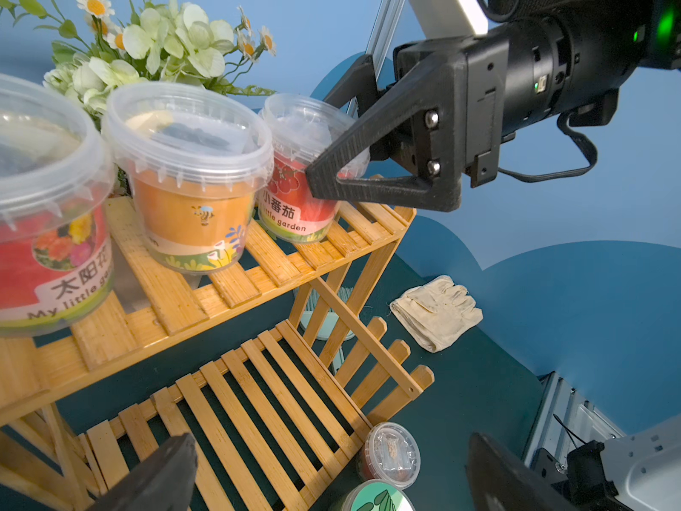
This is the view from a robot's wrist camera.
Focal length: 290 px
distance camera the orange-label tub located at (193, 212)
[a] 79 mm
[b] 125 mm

b

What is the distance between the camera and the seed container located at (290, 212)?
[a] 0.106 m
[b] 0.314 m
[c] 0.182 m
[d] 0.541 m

c

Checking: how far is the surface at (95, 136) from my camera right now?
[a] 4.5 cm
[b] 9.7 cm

b

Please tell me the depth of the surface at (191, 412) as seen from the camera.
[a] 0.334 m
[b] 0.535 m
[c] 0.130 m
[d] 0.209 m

a

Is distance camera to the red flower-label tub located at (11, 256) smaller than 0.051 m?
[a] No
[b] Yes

a

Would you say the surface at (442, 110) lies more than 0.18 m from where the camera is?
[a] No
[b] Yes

a

